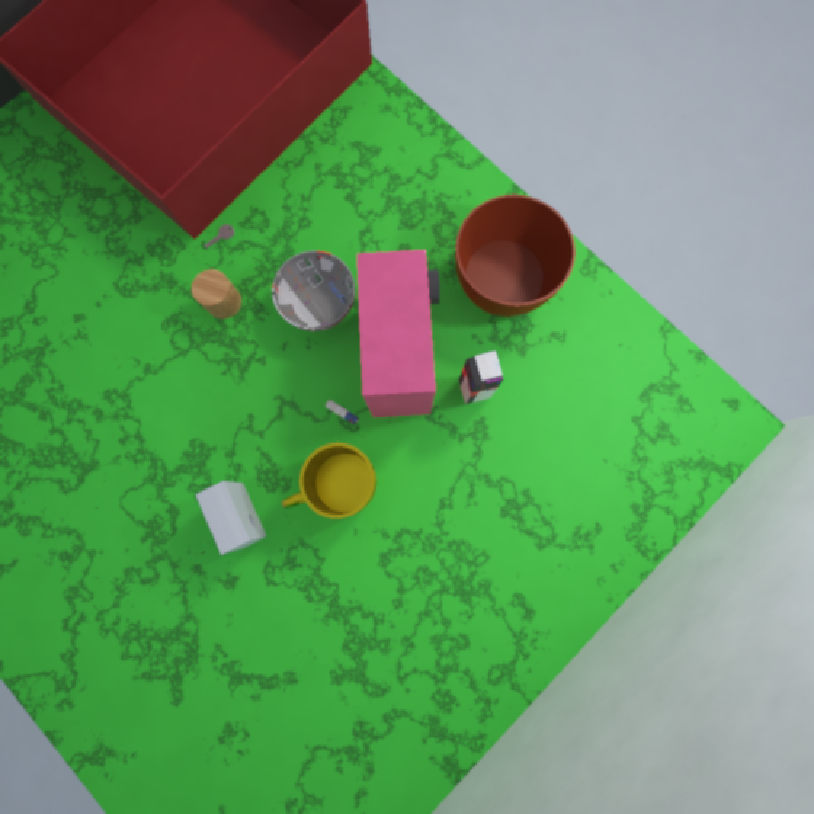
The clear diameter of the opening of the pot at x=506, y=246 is 132mm.
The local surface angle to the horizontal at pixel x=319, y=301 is 0 degrees.
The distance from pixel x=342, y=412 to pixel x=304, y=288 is 174mm.
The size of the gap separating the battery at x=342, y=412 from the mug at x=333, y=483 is 33mm.
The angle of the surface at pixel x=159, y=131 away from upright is 90 degrees.
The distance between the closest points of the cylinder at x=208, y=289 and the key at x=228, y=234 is 57mm.
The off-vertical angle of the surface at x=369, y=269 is 90 degrees.
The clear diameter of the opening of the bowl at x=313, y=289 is 98mm.
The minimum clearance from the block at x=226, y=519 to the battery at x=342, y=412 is 138mm.
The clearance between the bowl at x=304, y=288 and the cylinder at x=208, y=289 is 52mm.
